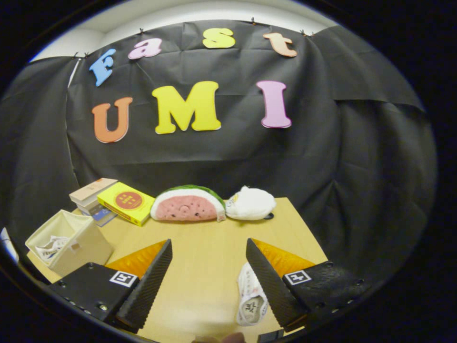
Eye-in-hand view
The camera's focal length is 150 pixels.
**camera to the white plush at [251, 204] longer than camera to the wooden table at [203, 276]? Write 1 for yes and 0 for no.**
1

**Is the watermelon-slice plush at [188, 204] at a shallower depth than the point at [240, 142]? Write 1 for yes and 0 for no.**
1

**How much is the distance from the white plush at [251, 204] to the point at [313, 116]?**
~697 millimeters

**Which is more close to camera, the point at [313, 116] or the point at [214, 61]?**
the point at [214, 61]

